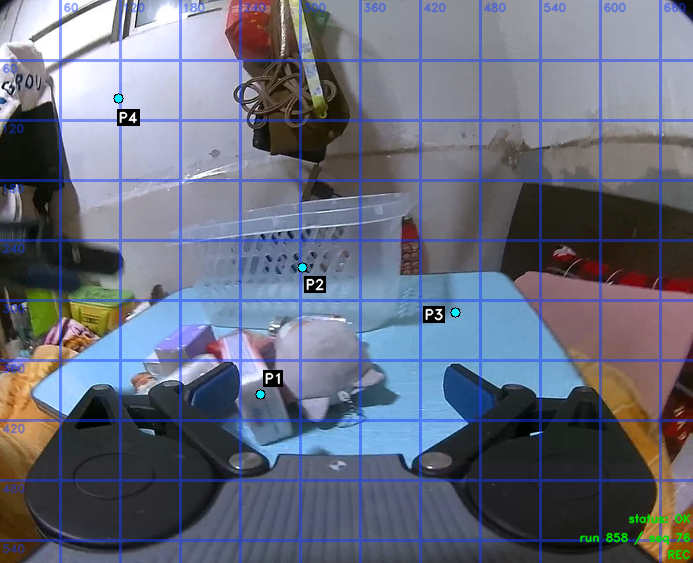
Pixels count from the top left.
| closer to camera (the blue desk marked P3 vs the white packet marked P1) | The white packet. |
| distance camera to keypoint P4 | 82.3 cm. |
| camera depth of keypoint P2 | 30.7 cm. |
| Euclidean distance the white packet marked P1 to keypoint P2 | 15.5 cm. |
